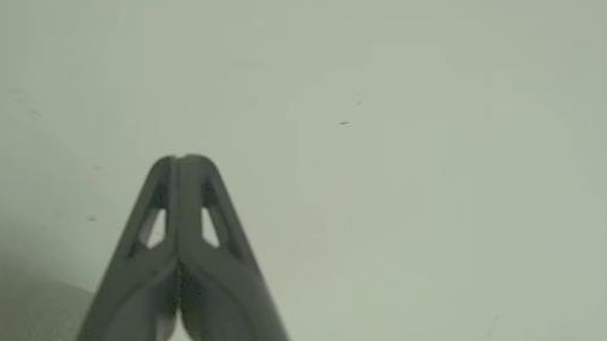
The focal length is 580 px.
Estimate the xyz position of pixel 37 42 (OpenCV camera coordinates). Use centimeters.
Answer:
(-28.2, -13.9, 56.3)

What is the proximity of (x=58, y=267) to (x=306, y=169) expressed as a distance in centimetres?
38.3

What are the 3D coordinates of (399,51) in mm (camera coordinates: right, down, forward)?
(88, -112, 554)

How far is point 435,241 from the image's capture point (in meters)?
0.690

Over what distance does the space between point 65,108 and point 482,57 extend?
43.7 cm

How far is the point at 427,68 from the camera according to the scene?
56.6cm

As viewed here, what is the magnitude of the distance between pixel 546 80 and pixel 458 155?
0.106 meters

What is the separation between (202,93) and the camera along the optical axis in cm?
60.9

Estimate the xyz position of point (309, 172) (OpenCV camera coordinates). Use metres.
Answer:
(0.007, 0.001, 0.637)

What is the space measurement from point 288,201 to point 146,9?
266 mm

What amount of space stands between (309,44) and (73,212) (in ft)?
1.233

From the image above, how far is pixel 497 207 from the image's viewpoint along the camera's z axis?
665 millimetres

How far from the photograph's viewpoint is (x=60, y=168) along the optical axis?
0.655 meters

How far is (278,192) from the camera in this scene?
0.652m

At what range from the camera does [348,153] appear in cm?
62.1

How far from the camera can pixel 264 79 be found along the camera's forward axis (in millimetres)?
584

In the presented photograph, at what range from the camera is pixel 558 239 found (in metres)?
0.692
